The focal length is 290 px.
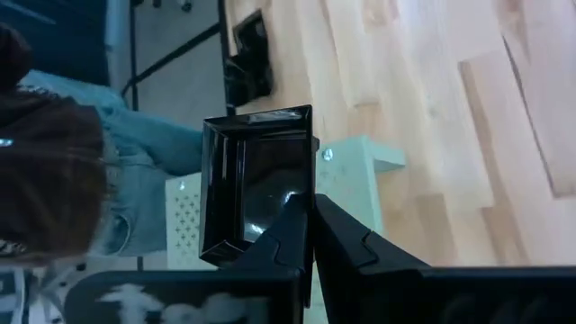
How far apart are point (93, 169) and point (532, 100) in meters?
0.656

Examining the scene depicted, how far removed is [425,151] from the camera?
12.80 inches

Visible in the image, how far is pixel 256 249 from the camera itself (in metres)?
0.067

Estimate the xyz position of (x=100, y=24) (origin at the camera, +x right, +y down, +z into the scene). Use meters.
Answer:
(-1.545, -1.118, 2.400)

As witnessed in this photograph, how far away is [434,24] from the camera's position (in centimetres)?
33.2

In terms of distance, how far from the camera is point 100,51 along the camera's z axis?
7.764ft

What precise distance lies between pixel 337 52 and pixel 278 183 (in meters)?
0.316

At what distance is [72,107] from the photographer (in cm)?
55.3

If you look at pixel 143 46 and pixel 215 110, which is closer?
pixel 215 110

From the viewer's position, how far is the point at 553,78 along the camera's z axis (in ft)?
0.888

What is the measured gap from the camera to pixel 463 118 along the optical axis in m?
0.307

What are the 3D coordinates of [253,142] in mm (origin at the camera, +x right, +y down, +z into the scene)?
(-16, -8, 138)

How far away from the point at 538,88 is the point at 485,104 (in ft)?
0.143

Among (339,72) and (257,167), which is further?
(339,72)

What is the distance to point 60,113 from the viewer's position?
525mm

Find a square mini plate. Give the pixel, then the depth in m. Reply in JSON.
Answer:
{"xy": [256, 184], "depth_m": 0.136}

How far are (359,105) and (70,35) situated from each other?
2.691 metres

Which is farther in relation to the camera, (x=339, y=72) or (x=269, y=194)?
(x=339, y=72)
